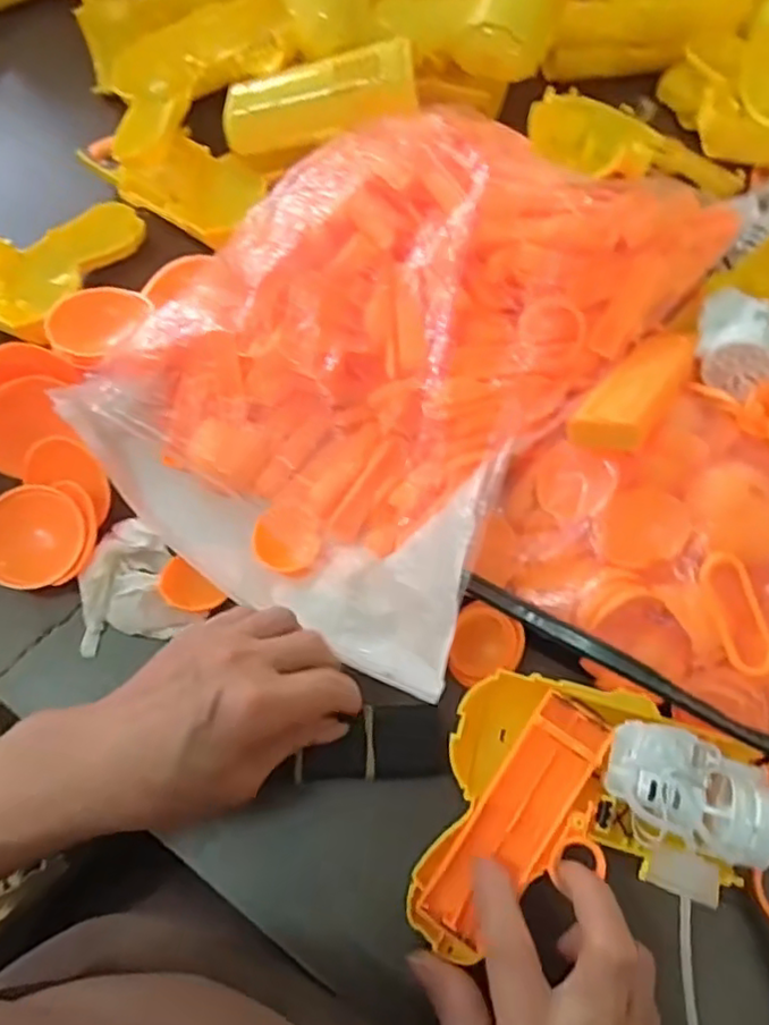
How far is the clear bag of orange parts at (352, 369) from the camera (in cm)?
37.6
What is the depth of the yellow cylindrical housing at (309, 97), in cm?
45.3
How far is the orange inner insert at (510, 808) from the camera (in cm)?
30.9
